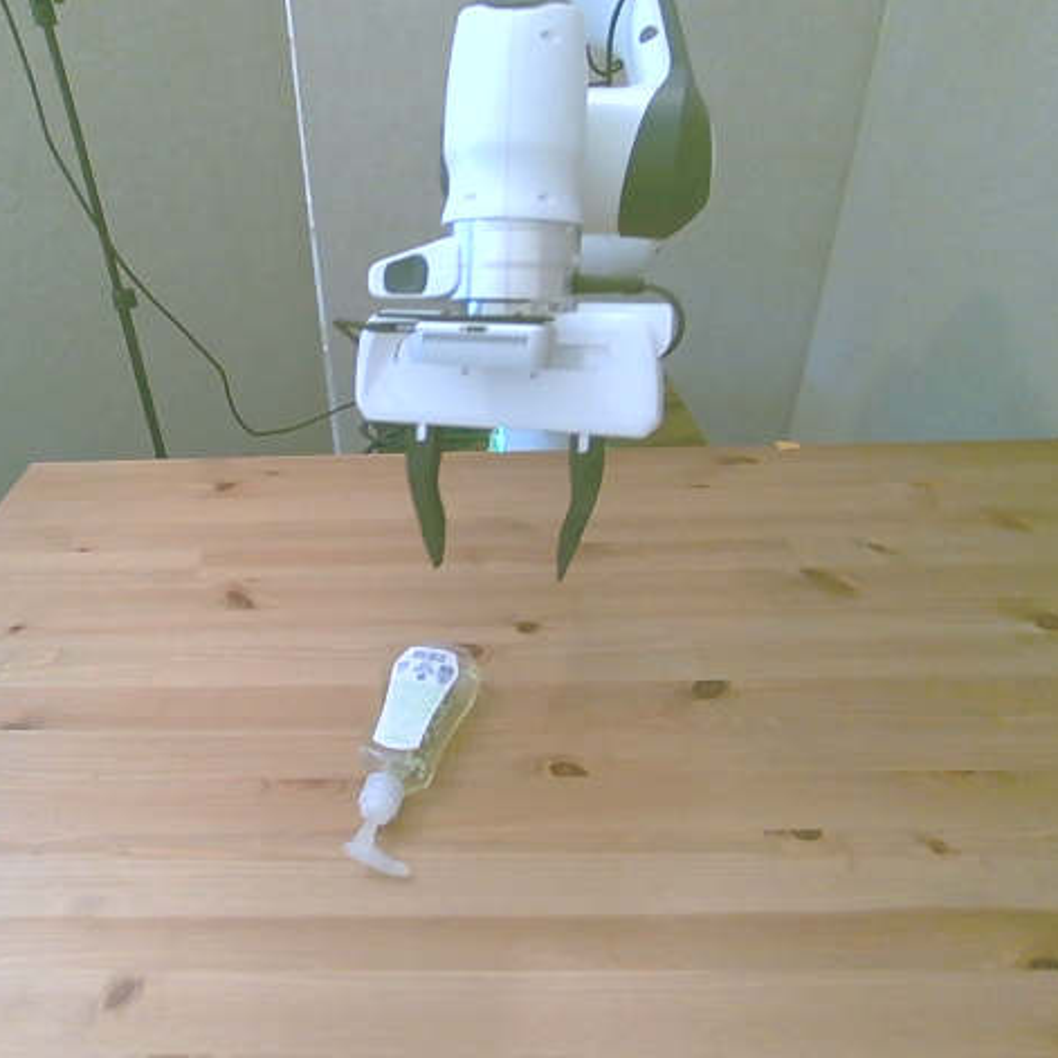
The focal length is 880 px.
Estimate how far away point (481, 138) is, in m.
0.510
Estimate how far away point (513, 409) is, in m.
0.562
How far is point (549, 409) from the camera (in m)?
0.554
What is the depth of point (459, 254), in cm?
53.2
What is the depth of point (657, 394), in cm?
53.4
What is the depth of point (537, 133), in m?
0.505
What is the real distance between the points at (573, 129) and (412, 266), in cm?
12.3
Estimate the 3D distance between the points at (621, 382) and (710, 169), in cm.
17.2
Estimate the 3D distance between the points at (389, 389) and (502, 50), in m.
0.211
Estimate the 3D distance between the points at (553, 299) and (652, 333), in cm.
6.2
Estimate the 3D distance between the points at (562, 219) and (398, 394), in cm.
15.1
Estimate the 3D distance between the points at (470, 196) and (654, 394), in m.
0.161
